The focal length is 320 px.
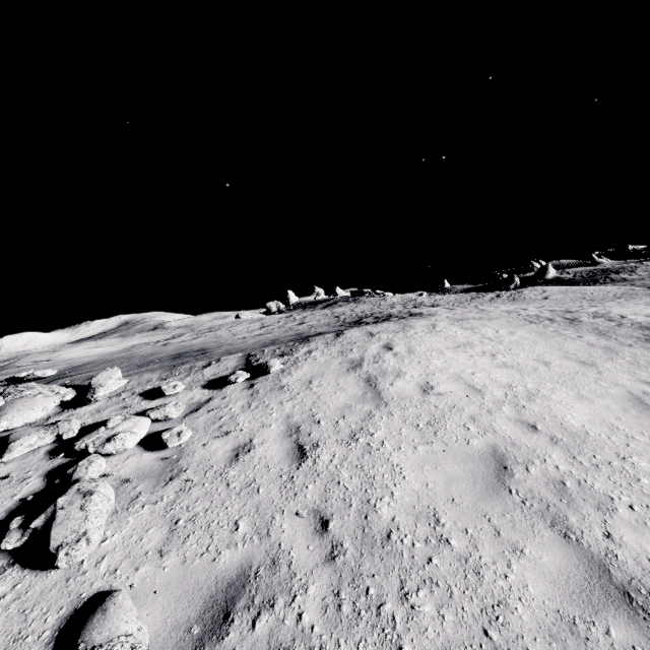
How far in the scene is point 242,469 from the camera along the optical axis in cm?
522

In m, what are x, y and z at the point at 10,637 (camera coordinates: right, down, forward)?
(-3.15, 3.13, 3.26)

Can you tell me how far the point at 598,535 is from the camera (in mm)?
3809

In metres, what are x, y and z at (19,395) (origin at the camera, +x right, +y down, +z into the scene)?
(-6.77, 1.57, 7.21)

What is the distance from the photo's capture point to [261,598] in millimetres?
3418

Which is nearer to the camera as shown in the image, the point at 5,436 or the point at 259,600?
the point at 259,600

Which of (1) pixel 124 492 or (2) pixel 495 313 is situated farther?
(2) pixel 495 313

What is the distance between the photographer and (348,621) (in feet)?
10.4

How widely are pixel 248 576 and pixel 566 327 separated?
14.8 meters

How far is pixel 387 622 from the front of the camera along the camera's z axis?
3.13 metres

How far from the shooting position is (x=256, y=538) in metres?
4.06

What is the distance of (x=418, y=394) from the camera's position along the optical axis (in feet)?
23.1

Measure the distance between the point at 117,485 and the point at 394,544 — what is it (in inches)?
168

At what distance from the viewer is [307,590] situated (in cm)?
346

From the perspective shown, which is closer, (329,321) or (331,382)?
(331,382)

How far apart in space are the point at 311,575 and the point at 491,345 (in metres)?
9.00

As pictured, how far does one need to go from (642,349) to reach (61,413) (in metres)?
15.9

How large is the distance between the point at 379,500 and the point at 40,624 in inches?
154

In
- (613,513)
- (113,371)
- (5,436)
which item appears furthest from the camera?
(113,371)

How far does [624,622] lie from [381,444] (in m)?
3.20

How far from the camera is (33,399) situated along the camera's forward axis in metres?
7.05

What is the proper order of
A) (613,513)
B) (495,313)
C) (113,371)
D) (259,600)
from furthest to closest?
(495,313) → (113,371) → (613,513) → (259,600)

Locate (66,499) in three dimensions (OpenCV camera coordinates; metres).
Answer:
(-3.52, 2.37, 4.43)
